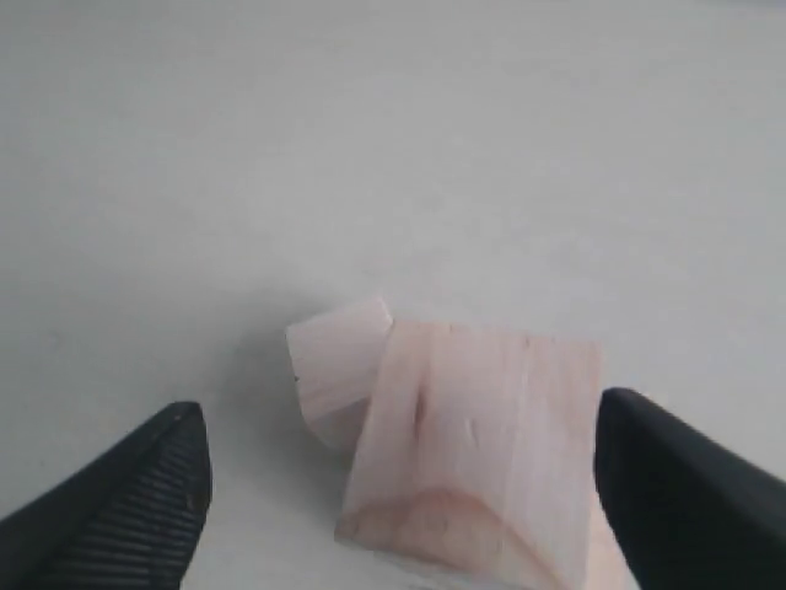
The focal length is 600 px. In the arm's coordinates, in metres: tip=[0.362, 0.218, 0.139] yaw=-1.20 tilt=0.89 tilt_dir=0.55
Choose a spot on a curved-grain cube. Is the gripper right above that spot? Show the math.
Curved-grain cube: at (474, 444)
Going straight down, the gripper lands at: (423, 474)
Error right in the picture ≈ 0.013 m
Error up in the picture ≈ 0.007 m
Picture right, in the arm's axes = (cos(yaw), sin(yaw)) = (cos(-1.20), sin(-1.20)) = (0.362, -0.932)
Picture up, in the arm's axes = (-sin(yaw), cos(yaw)) = (0.932, 0.362)
Move = error right × picture right + error up × picture up = 0.013 × (0.362, -0.932) + 0.007 × (0.932, 0.362) = (0.011, -0.010) m
Target = tip + move = (0.362, 0.218) + (0.011, -0.010) = (0.373, 0.208) m
Length of the move = √(0.011² + (-0.010)²) = 0.015 m
Lined up (within 0.02 m)? 0.015 < 0.02, so yes
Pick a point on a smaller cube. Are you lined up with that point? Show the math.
Smaller cube: at (334, 363)
Going straight down, the gripper lands at: (423, 474)
Error right in the picture ≈ -0.052 m
Error up in the picture ≈ 0.066 m
Picture right, in the arm's axes = (cos(yaw), sin(yaw)) = (cos(-1.20), sin(-1.20)) = (0.362, -0.932)
Picture up, in the arm's axes = (-sin(yaw), cos(yaw)) = (0.932, 0.362)
Move = error right × picture right + error up × picture up = -0.052 × (0.362, -0.932) + 0.066 × (0.932, 0.362) = (0.043, 0.072) m
Target = tip + move = (0.362, 0.218) + (0.043, 0.072) = (0.405, 0.290) m
Length of the move = √(0.043² + 0.072²) = 0.084 m
Lined up (within 0.02 m)? 0.084 ≥ 0.02, so no
